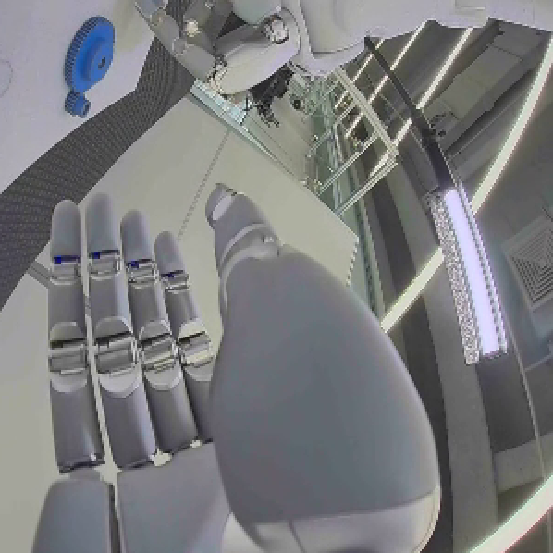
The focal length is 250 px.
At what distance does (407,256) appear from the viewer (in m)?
2.306

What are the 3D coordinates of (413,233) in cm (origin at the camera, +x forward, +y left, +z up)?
(231.4, -137.9, 34.7)

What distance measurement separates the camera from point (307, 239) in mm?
1301

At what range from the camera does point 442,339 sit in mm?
1824

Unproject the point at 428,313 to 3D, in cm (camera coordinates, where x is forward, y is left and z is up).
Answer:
(201.5, -136.2, -24.8)

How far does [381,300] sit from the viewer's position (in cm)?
224.5

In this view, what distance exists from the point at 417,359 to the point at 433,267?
2.119ft

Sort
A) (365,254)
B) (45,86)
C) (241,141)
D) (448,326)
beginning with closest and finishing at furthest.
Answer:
(45,86) < (241,141) < (448,326) < (365,254)

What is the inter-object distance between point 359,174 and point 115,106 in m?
2.969

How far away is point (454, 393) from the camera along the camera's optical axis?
1.630 metres

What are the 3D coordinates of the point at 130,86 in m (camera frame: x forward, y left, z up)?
(0.281, 0.203, 0.226)

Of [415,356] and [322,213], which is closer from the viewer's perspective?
[322,213]

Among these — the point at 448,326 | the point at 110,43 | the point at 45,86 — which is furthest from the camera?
the point at 448,326

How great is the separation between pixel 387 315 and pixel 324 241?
1.177m

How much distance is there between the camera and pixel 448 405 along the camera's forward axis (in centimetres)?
164.8

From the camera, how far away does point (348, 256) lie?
1431 mm

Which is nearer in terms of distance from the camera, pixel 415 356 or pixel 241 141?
pixel 241 141

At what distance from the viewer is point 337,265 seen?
1.389 meters

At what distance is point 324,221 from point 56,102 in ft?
4.246

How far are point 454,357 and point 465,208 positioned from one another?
1.596m

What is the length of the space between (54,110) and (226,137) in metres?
1.042

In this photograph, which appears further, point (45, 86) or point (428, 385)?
point (428, 385)

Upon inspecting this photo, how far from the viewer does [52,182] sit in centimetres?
21.0
